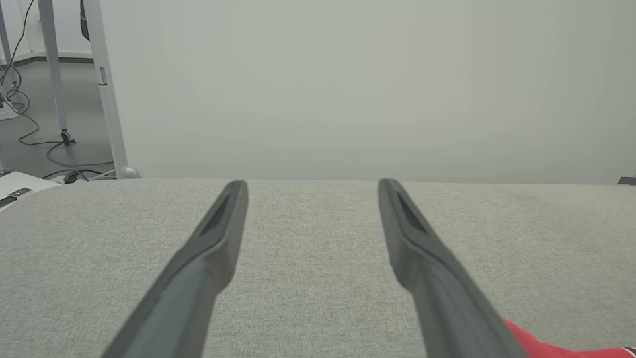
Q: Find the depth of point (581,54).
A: I'd estimate 58.8 cm.
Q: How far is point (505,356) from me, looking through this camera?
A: I'd estimate 6.0 cm.
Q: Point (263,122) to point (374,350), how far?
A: About 46.3 cm, straight-line.
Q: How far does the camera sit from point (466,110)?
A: Maybe 62.5 cm.
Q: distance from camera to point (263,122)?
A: Looks like 61.2 cm.
